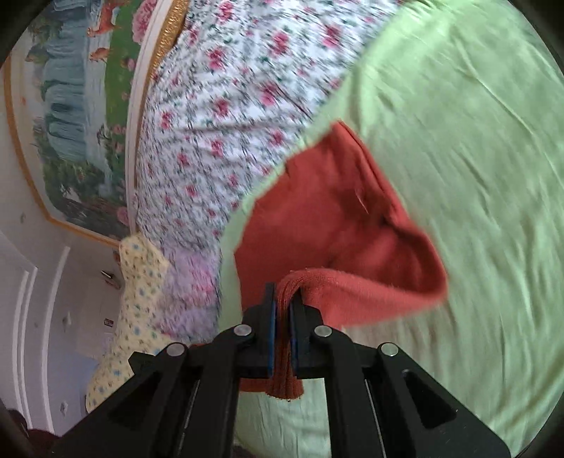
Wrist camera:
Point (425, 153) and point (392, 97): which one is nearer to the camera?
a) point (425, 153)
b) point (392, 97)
a)
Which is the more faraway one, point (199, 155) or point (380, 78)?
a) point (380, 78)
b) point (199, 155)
b)
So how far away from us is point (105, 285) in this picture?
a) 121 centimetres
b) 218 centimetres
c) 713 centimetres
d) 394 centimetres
b)
